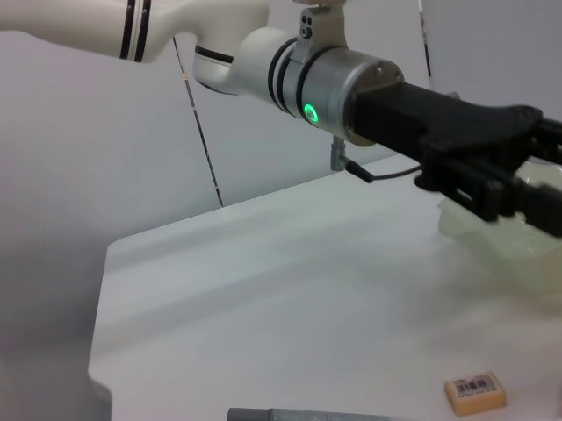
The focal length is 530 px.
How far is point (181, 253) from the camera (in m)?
0.71
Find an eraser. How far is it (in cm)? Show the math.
Position in the image: (474, 393)
Opposite edges: (448, 399), (503, 388)
Apparent size = sqrt((503 - 448)^2 + (399 - 388)^2) = 56 px
Physical size: about 3.3 cm
Depth = focal length * physical size / apparent size = 530 * 3.3 / 56 = 31.2 cm
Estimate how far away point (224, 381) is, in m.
0.41
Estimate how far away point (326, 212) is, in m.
0.73
